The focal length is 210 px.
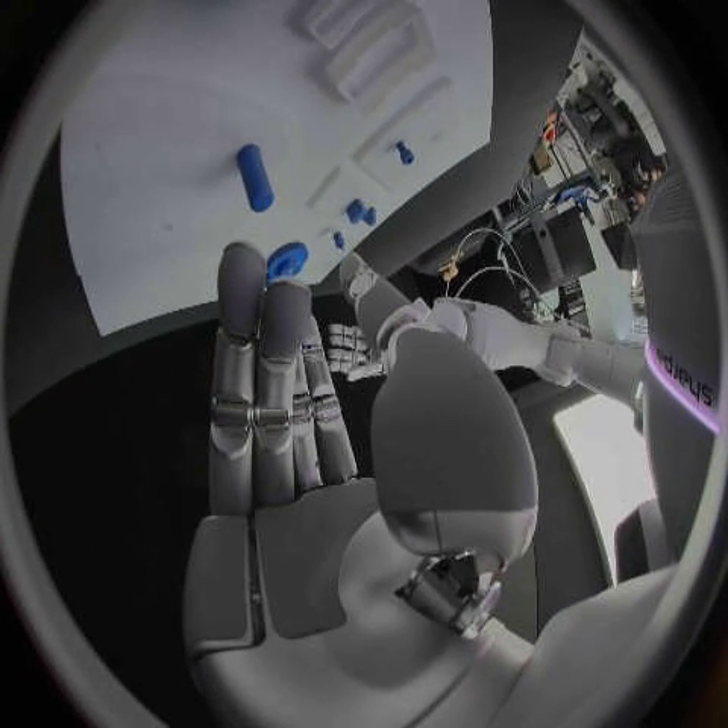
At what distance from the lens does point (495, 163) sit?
25.8 cm

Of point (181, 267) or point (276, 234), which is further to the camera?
point (276, 234)

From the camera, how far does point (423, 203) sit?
0.327m

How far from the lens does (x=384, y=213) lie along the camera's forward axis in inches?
11.53

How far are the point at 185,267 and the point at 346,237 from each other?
0.241 meters

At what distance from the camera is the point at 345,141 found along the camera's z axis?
0.455 ft

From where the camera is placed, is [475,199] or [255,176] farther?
[475,199]

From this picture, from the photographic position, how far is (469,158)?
0.750 ft

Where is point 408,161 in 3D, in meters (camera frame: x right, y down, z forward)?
(0.050, -0.159, 0.160)

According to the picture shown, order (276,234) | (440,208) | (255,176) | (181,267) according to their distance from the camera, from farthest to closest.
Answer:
(440,208)
(276,234)
(181,267)
(255,176)

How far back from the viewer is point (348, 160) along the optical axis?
6.33 inches

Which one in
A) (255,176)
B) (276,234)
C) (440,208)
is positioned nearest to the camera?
(255,176)

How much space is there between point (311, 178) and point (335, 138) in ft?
0.133

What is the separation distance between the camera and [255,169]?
0.313 feet

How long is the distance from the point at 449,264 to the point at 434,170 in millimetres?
1787

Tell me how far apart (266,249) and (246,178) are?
0.442ft

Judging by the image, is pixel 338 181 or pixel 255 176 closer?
pixel 255 176

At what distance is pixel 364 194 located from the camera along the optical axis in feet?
0.739

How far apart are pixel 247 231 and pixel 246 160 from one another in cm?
9.0

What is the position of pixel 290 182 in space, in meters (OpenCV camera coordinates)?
(-0.062, -0.132, 0.153)

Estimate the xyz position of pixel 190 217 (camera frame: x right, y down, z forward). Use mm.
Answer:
(-134, -93, 114)

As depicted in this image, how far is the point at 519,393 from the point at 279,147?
11.053 ft

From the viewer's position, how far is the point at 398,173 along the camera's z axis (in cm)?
20.9
